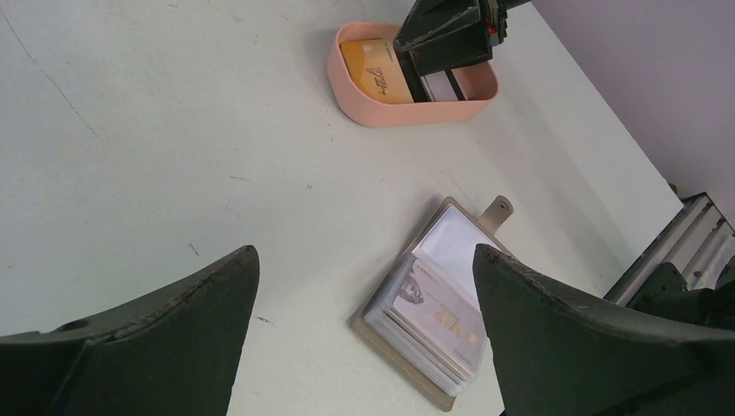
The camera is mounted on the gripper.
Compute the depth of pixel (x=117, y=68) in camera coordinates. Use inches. Its depth is about 11.7 inches.
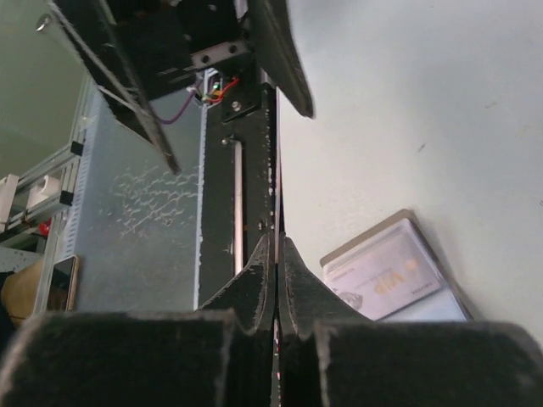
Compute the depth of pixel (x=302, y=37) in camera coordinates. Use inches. Its depth is about 20.6 inches.
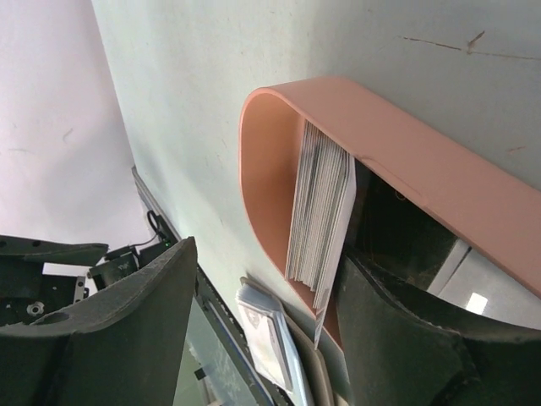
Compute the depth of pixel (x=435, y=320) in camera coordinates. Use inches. Its depth is about 2.8 inches.
